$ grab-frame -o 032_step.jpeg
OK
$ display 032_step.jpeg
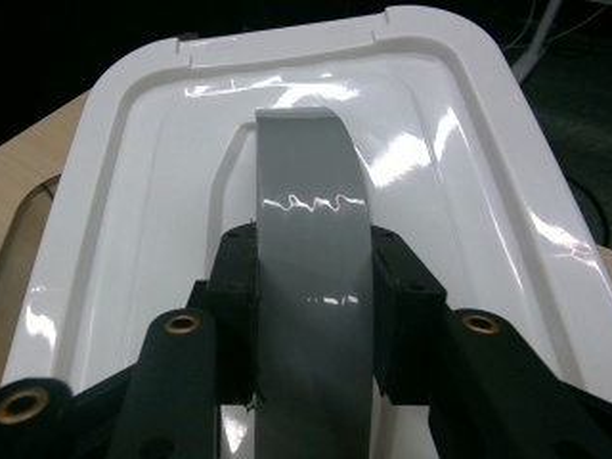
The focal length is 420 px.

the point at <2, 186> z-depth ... 47.0 centimeters
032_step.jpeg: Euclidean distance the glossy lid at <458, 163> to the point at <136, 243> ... 11.5 centimeters
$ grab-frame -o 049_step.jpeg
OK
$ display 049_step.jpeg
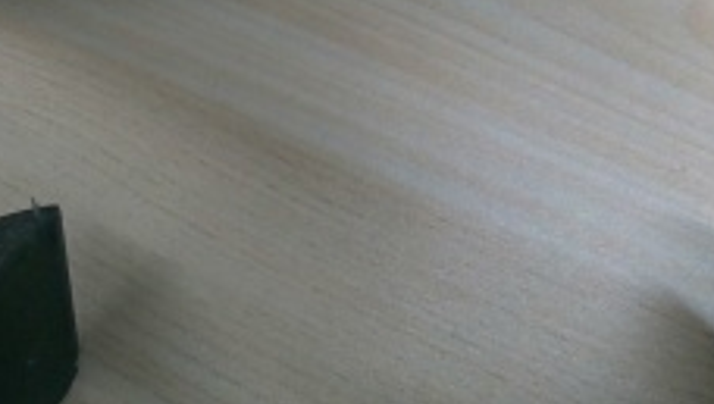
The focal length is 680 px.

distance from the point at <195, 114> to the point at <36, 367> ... 5.4 centimeters
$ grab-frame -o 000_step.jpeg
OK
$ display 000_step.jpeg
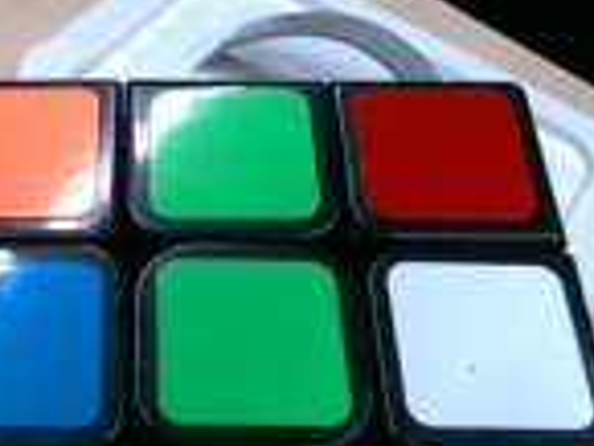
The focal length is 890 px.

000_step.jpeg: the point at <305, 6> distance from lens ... 44.3 centimeters
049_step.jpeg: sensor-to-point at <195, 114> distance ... 11.3 centimeters
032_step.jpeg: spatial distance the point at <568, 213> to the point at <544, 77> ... 191.5 centimeters
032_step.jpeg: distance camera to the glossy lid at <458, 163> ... 14.8 centimeters
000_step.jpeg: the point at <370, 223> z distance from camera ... 8.8 centimeters
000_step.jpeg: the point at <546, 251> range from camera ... 9.0 centimeters
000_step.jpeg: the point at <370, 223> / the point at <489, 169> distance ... 1.5 centimeters
